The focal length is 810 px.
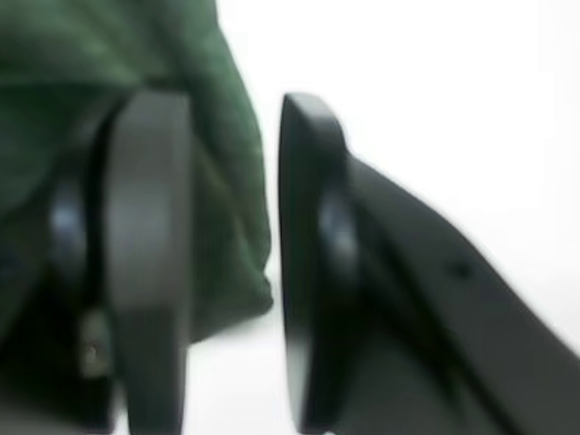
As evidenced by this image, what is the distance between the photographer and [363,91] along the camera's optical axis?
0.592ft

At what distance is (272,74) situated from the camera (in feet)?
0.564

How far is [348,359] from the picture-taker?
96mm

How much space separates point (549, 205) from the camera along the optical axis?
20.5 centimetres

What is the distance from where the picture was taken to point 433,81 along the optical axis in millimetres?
185

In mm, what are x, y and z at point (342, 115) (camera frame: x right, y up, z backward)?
(12, 23, -180)

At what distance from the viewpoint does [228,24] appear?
16.6cm

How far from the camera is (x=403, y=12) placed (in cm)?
17.7

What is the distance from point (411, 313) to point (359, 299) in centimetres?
1.2

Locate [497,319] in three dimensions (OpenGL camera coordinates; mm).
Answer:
(19, -10, -77)

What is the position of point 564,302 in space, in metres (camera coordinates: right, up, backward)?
(0.073, -0.022, -0.216)

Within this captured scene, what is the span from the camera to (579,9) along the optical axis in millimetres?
190

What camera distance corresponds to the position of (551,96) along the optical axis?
195mm
